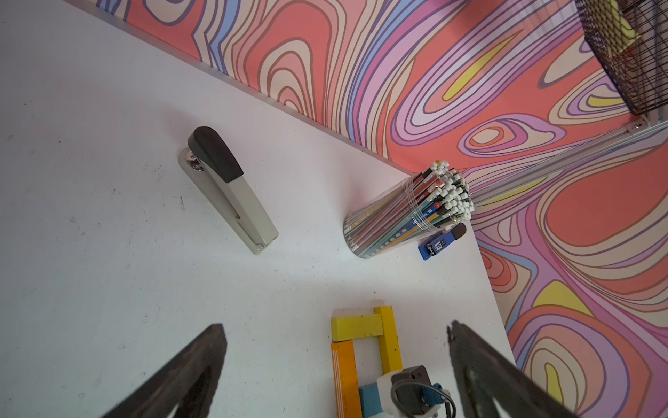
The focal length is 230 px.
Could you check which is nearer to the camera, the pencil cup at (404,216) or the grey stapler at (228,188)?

The grey stapler

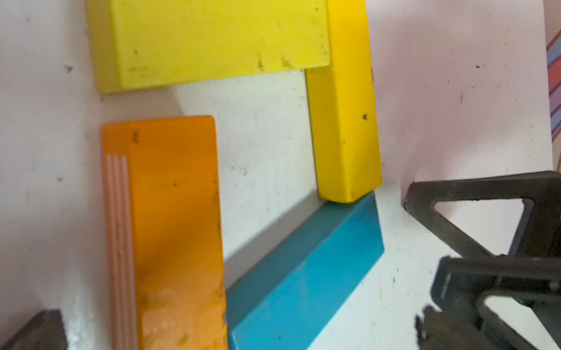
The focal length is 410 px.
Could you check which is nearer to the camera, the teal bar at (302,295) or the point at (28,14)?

The point at (28,14)

